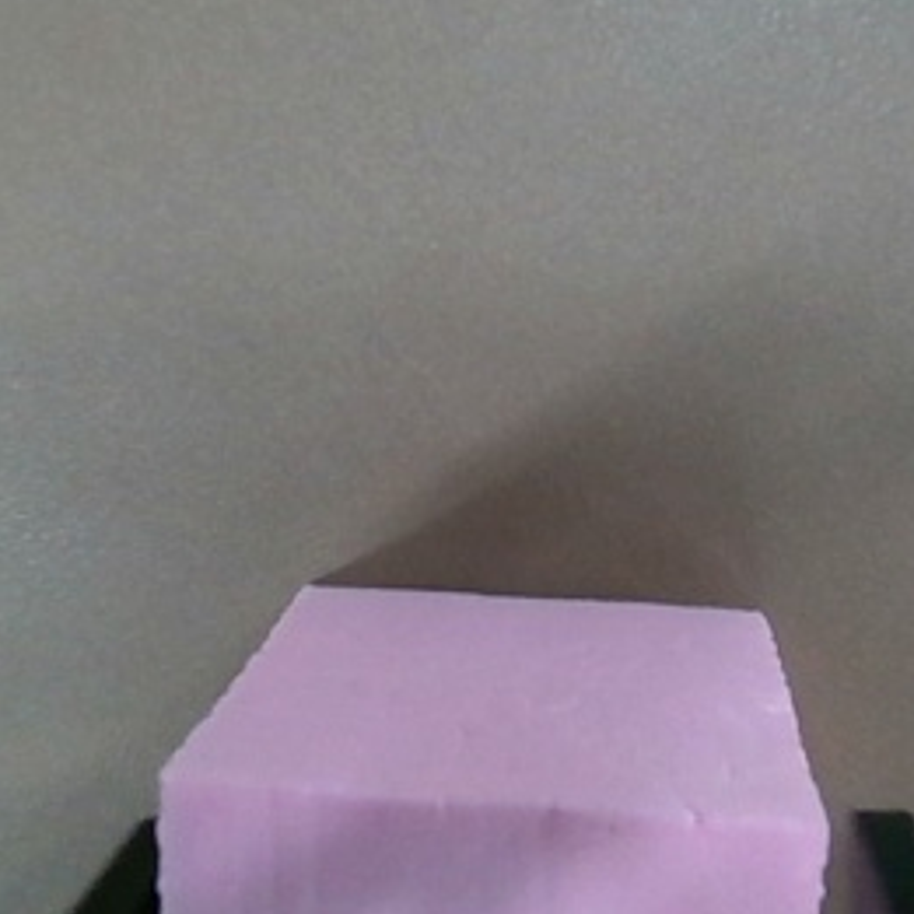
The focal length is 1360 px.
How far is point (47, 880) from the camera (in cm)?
18.8
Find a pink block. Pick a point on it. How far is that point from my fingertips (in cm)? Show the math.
Where the fingertips would meet: pixel (528, 859), depth ≈ 16.4 cm
Pink block: pixel (495, 849), depth ≈ 11.9 cm
Forward = object depth - fingertip depth = 11.9 - 16.4 = -4.5 cm
Right of the fingertips ≈ 0.0 cm
Down from the fingertips ≈ -1.7 cm
Straight-line distance = √(forward² + right² + down²) = √((-4.5)² + 0.0² + (-1.7)²) = 4.8 cm
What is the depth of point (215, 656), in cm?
18.3
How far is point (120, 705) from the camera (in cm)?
18.4
